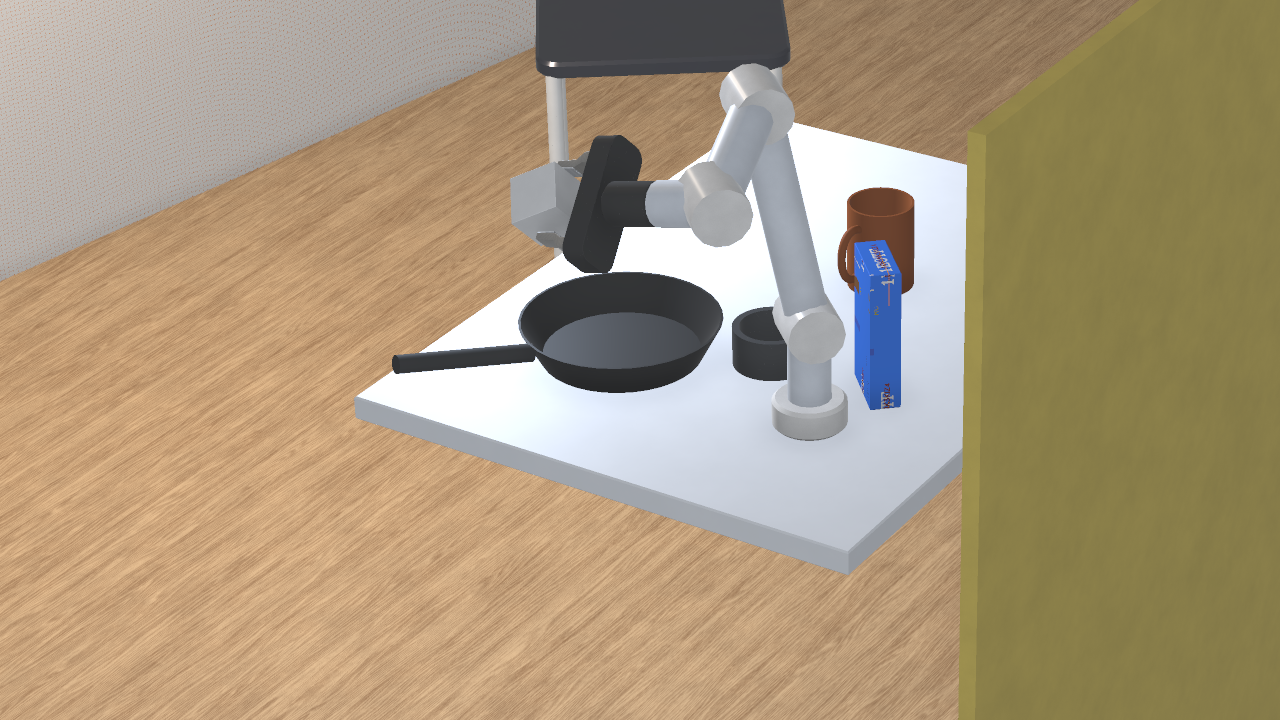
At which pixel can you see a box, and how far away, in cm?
(878,324), 380.3 cm

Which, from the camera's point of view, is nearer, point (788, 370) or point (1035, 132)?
point (1035, 132)

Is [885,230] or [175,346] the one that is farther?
[175,346]

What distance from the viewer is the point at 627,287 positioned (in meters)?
4.073

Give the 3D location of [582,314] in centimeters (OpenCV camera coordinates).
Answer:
(-6.9, -5.4, 406.2)

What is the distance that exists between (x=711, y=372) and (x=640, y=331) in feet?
0.418

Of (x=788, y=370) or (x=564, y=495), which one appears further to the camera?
(x=564, y=495)

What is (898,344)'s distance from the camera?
3.820m

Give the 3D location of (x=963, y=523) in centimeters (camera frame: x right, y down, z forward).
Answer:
(33.0, 16.7, 347.4)

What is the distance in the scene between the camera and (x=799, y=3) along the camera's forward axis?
719.6cm

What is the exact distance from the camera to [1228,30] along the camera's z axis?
12.134 ft

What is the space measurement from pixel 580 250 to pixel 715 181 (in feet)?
0.554

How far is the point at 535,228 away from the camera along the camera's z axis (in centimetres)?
362.5

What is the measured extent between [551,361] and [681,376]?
0.153 meters

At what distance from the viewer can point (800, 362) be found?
12.369 feet

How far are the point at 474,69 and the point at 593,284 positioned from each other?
2916 mm

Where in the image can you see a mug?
[879, 223]

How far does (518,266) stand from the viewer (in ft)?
20.259

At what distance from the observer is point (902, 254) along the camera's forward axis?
4073 millimetres
